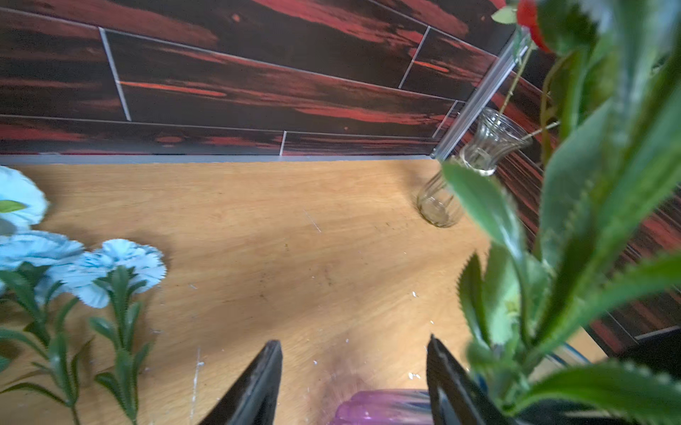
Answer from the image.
**Question:** How far forward until the jaws are level with the vase at x=500, y=137, in cm? Digits only.
**Answer:** 35

**Question:** I need to center on the vase at x=500, y=137. Shift left or right?
**Answer:** right

